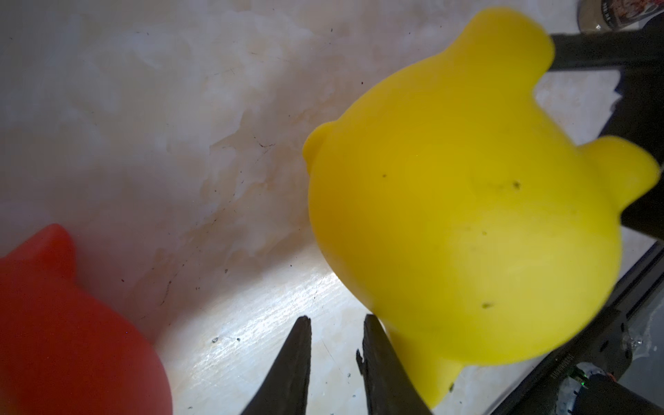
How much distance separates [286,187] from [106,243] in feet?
0.290

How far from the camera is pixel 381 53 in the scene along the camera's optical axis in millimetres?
151

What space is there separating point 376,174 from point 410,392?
0.178 feet

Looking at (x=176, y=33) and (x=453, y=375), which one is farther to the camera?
(x=176, y=33)

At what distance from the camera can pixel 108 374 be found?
70 millimetres

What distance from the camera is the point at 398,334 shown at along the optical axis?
3.21 inches

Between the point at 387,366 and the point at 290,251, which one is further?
the point at 290,251

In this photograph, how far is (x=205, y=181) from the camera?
12.2 centimetres

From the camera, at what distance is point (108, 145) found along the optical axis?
10.8 cm

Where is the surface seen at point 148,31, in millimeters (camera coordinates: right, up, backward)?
(-88, 74, -110)

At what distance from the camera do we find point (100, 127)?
107 mm

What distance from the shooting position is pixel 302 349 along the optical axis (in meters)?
0.076

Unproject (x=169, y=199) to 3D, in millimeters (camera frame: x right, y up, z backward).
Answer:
(-83, 0, -118)

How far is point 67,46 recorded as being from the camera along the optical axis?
0.101 meters

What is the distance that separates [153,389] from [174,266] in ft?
0.174

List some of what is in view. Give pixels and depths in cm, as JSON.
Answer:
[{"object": "red piggy bank", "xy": [72, 323], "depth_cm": 7.0}]

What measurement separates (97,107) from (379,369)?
153 millimetres

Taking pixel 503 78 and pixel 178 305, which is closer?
pixel 503 78
